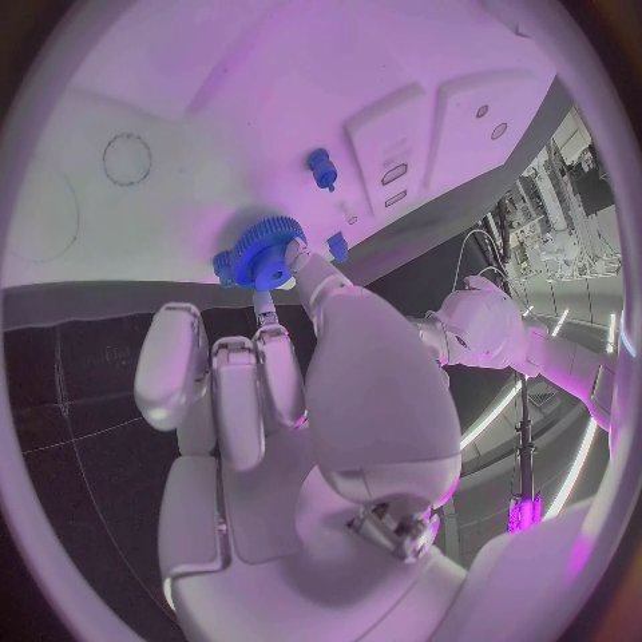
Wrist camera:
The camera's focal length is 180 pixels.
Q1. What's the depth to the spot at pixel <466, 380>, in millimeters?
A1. It's roughly 863mm from the lens.

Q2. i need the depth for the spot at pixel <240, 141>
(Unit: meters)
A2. Close to 0.065m.

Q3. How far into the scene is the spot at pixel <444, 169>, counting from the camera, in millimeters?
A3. It's about 125mm away.

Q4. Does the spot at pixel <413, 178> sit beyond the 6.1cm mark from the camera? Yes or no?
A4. yes

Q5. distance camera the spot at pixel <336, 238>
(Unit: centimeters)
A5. Looks like 19.5cm.

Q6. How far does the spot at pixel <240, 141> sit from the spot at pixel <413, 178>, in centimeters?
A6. I'd say 14.6cm.

